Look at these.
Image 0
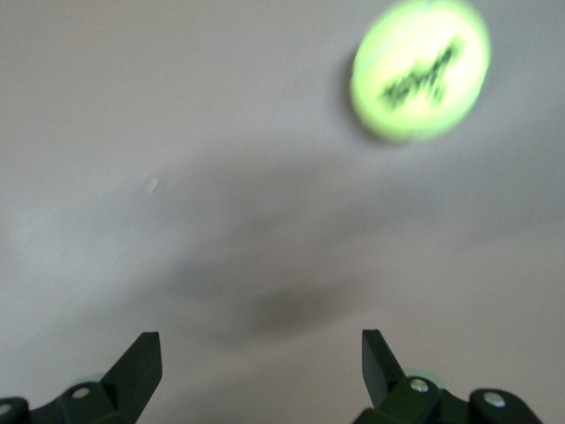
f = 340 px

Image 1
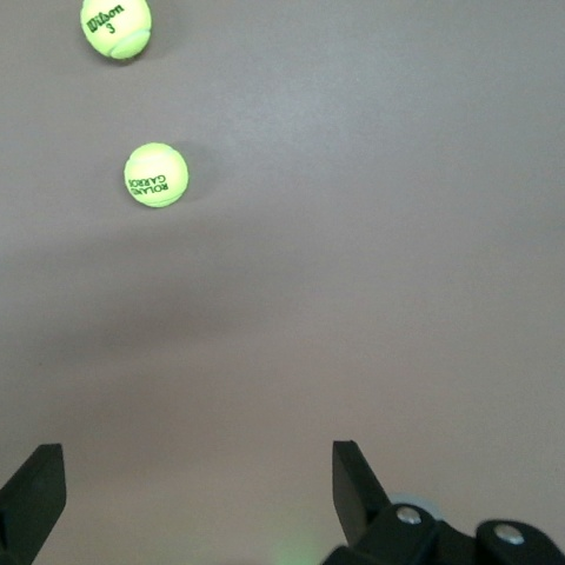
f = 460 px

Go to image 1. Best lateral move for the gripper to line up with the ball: left.
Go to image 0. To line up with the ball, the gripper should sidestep right.
